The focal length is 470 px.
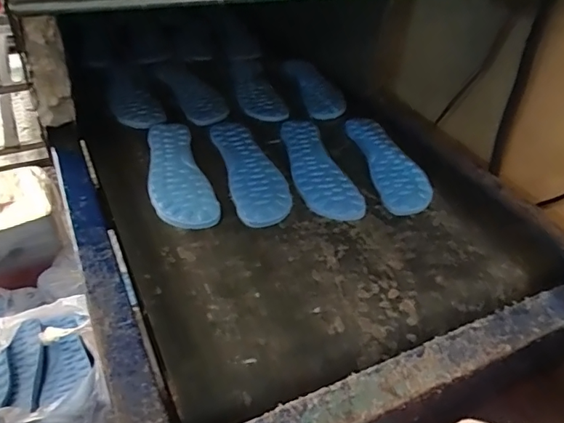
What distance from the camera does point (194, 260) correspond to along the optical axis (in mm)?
552

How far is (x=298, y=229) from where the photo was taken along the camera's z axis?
60.9 centimetres

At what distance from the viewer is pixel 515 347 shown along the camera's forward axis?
483 millimetres

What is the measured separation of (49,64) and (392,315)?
52.3 cm

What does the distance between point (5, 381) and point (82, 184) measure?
358 millimetres

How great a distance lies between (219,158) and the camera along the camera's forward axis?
71.6cm

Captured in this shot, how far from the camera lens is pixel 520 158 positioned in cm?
71.0

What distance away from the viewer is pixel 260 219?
23.97 inches

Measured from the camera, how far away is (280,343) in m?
0.475

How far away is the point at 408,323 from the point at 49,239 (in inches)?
38.00

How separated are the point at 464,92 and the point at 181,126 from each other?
46.1 centimetres

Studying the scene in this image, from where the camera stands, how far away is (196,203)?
2.023 ft

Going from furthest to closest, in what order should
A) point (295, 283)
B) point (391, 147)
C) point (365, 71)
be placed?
point (365, 71)
point (391, 147)
point (295, 283)

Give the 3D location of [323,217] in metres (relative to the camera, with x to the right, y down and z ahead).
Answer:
(0.056, 0.008, 0.629)

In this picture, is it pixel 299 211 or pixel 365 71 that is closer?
pixel 299 211

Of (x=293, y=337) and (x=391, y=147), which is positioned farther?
(x=391, y=147)

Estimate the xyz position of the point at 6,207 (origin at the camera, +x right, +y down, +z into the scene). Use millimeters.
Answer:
(-667, -10, 1135)

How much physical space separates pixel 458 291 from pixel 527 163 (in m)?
0.270

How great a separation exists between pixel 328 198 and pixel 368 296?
0.546ft

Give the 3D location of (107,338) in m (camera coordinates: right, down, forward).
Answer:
(-0.171, 0.124, 0.460)

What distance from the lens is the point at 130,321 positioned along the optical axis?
473 mm

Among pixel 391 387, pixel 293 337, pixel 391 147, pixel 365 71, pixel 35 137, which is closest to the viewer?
pixel 391 387

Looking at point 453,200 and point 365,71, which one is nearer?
point 453,200
